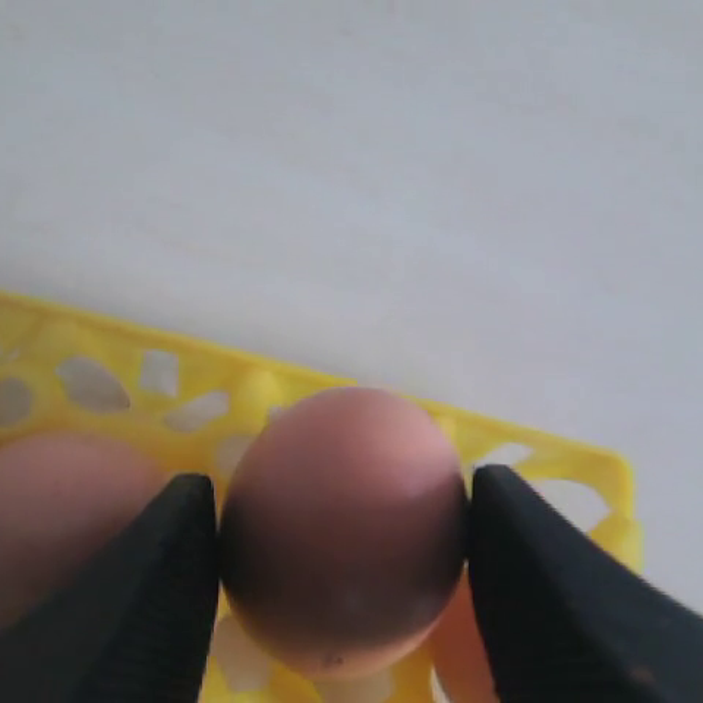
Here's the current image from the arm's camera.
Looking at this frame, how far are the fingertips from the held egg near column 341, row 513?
14 mm
